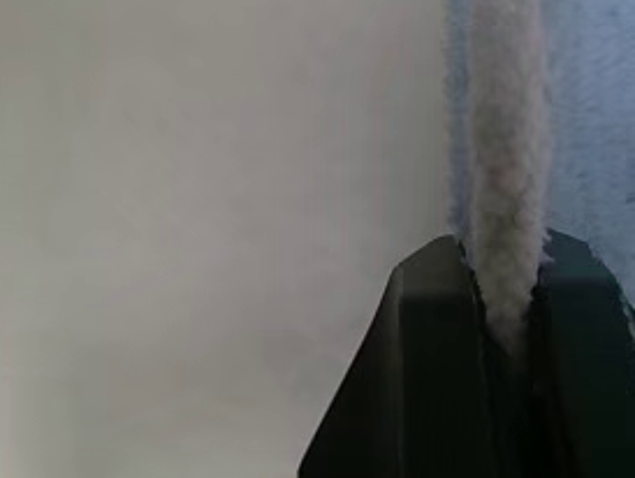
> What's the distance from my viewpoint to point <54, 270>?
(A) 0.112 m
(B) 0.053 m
(A)
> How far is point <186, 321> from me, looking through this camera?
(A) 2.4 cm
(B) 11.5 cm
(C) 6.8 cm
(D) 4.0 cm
(B)
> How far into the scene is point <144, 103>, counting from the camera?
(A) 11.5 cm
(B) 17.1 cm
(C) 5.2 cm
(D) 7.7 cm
(A)
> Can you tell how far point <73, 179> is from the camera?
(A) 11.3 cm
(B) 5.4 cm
(A)
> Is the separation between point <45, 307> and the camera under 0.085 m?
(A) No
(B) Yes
(A)
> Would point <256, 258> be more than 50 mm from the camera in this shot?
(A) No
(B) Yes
(B)
